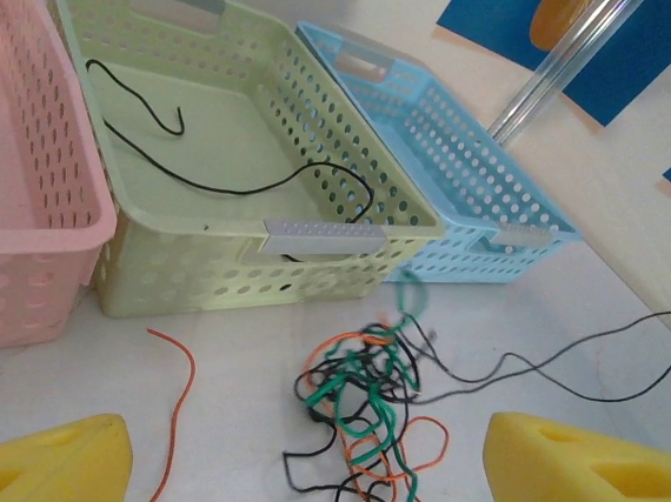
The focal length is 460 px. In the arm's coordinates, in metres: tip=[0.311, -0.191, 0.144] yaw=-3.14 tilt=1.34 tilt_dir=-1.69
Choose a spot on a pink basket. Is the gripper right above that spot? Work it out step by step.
Pink basket: pixel (20, 218)
Going straight down, the gripper lands: below the image
Gap right in the image ~ -0.114 m
Gap up in the image ~ 0.159 m
Image right, in the arm's axes = (cos(yaw), sin(yaw)) = (cos(-3.14), sin(-3.14)) = (-1.000, -0.002)
Image up, in the arm's axes = (-sin(yaw), cos(yaw)) = (0.002, -1.000)
Move = gap right * image right + gap up * image up = -0.114 * (-1.000, -0.002) + 0.159 * (0.002, -1.000) = (0.114, -0.159) m
Target = tip + move = (0.311, -0.191) + (0.114, -0.159) = (0.425, -0.350) m
Distance to move = sqrt(0.114**2 + (-0.159)**2) = 0.196 m
Lined up (within 0.02 m)? 0.196 >= 0.02, so no
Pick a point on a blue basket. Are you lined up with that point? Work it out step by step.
Blue basket: pixel (504, 225)
Going straight down, the gripper lands: below the image
Gap right in the image ~ 0.187 m
Gap up in the image ~ 0.239 m
Image right, in the arm's axes = (cos(yaw), sin(yaw)) = (cos(-3.14), sin(-3.14)) = (-1.000, -0.002)
Image up, in the arm's axes = (-sin(yaw), cos(yaw)) = (0.002, -1.000)
Move = gap right * image right + gap up * image up = 0.187 * (-1.000, -0.002) + 0.239 * (0.002, -1.000) = (-0.187, -0.239) m
Target = tip + move = (0.311, -0.191) + (-0.187, -0.239) = (0.124, -0.430) m
Distance to move = sqrt((-0.187)**2 + (-0.239)**2) = 0.303 m
Lined up (within 0.02 m)? 0.303 >= 0.02, so no
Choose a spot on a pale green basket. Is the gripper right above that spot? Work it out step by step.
Pale green basket: pixel (266, 113)
Going straight down, the gripper lands: below the image
Gap right in the image ~ 0.010 m
Gap up in the image ~ 0.399 m
Image right, in the arm's axes = (cos(yaw), sin(yaw)) = (cos(-3.14), sin(-3.14)) = (-1.000, -0.002)
Image up, in the arm's axes = (-sin(yaw), cos(yaw)) = (0.002, -1.000)
Move = gap right * image right + gap up * image up = 0.010 * (-1.000, -0.002) + 0.399 * (0.002, -1.000) = (-0.009, -0.399) m
Target = tip + move = (0.311, -0.191) + (-0.009, -0.399) = (0.302, -0.590) m
Distance to move = sqrt((-0.009)**2 + (-0.399)**2) = 0.399 m
Lined up (within 0.02 m)? 0.399 >= 0.02, so no
